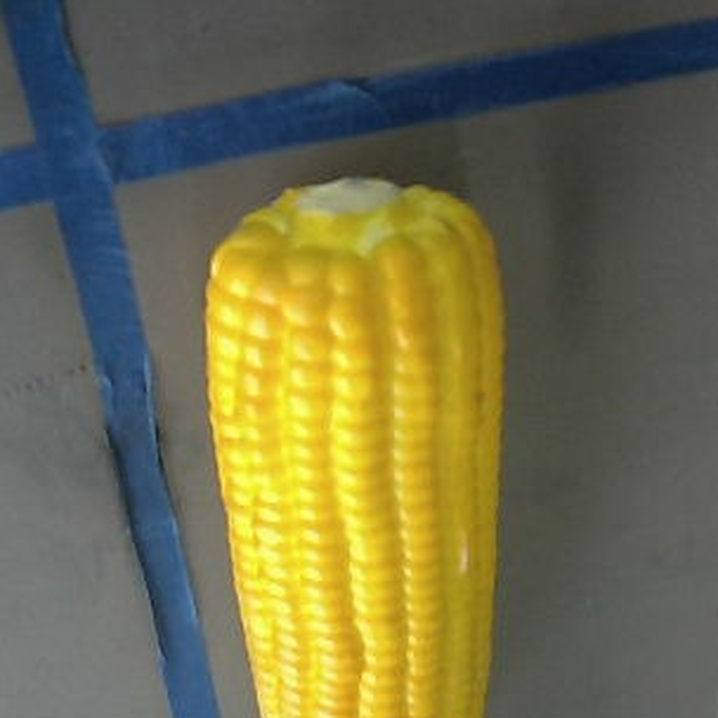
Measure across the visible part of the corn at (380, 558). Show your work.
True size ≈ 4.7 cm
Edge pixels: (232, 558), (494, 558)
Apparent size = 494 - 232 = 262 px
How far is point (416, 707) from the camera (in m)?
0.20
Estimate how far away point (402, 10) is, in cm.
19.0
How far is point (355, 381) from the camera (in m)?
0.17
